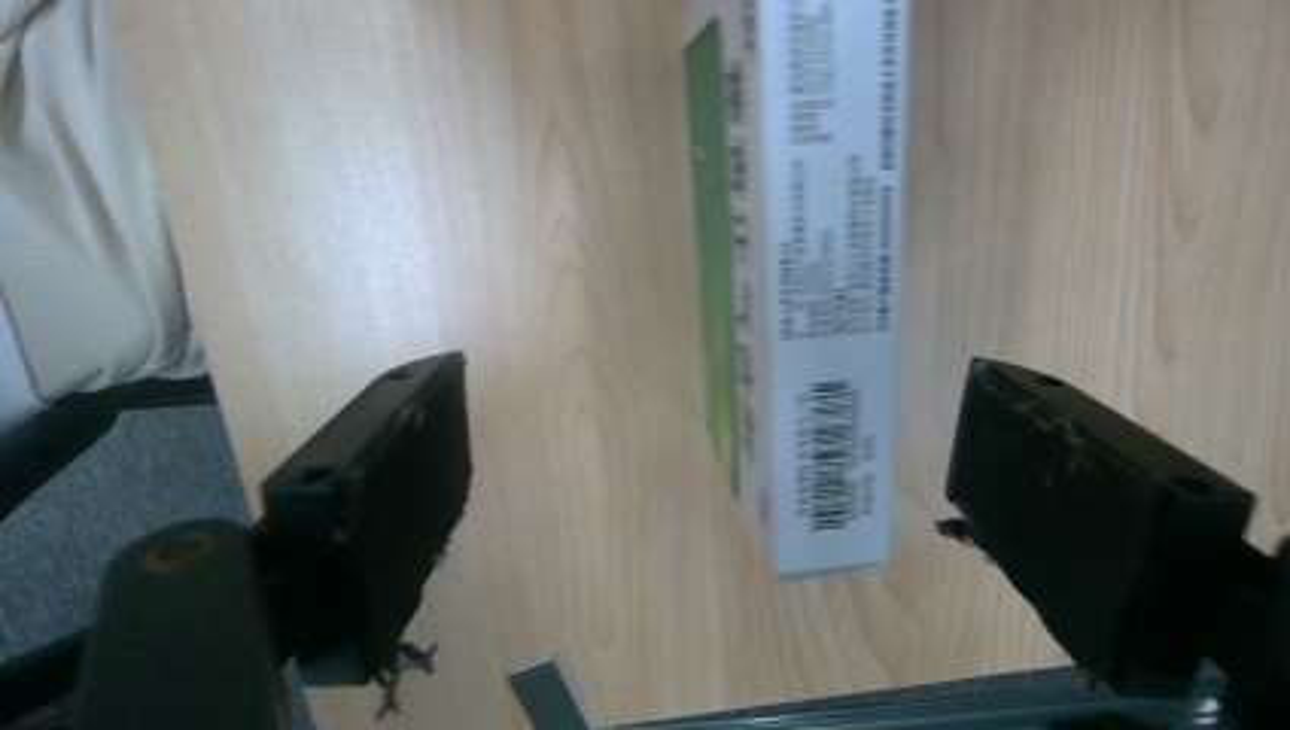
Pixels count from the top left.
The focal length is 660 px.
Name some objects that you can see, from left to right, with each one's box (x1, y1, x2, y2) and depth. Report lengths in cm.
white cloth: [0, 0, 207, 402], 24.9 cm
black chair: [0, 377, 216, 523], 37.5 cm
white cardboard box: [685, 0, 910, 578], 12.8 cm

